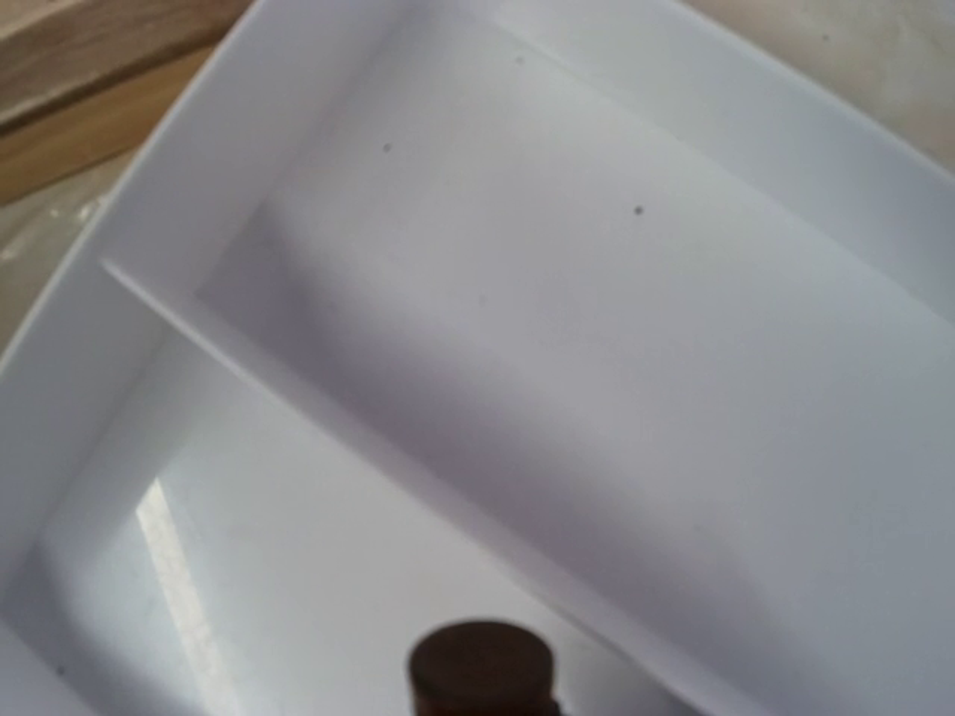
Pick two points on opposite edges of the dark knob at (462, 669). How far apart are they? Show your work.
Physical size ≈ 1.7 cm
Edge pixels: (409, 669), (554, 669)
Size in pixels = 554 − 409 = 145 px
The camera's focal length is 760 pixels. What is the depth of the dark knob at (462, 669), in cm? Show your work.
Distance from the camera = focal length × physical size / size in pixels = 760 × 1.7 / 145 = 8.9 cm
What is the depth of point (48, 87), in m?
0.128
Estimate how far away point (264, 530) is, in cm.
13.5
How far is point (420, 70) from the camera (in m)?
0.144
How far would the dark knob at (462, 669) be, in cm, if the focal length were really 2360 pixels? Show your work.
Distance from the camera = focal length × physical size / size in pixels = 2360 × 1.7 / 145 = 27.7 cm
